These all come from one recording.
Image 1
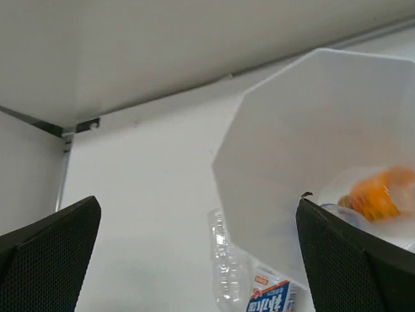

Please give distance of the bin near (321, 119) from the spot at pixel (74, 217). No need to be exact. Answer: 341 mm
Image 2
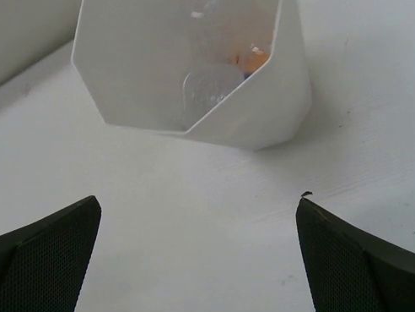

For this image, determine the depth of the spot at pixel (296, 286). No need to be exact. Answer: 484 mm
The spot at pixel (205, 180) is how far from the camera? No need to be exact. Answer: 571 mm
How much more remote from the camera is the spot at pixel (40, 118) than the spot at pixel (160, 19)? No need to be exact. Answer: 379 mm
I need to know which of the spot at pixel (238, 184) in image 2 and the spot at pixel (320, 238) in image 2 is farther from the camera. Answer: the spot at pixel (238, 184) in image 2
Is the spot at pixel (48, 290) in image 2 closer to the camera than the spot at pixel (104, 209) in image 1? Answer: yes
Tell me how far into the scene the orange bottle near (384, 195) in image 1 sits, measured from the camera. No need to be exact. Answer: 449 mm
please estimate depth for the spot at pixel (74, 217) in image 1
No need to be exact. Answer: 123 mm
